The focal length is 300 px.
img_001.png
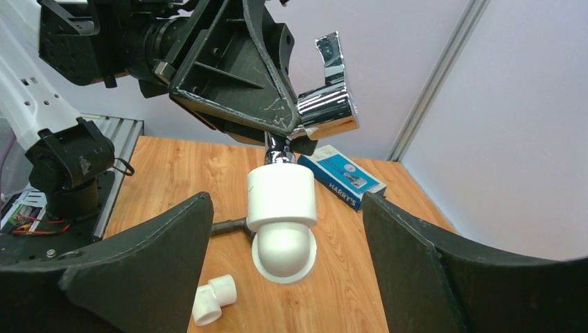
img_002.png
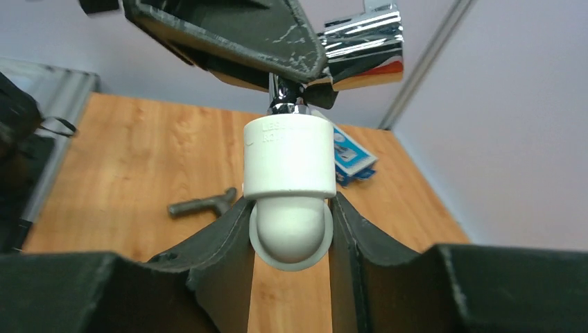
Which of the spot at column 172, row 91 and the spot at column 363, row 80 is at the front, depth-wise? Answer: The spot at column 363, row 80.
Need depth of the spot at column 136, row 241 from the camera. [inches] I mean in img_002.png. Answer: 14.8 inches.
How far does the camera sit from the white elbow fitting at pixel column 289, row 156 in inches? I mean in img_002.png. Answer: 4.2 inches.
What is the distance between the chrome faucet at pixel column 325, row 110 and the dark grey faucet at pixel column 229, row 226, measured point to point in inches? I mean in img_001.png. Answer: 15.2 inches.
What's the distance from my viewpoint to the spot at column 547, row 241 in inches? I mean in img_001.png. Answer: 21.0 inches.
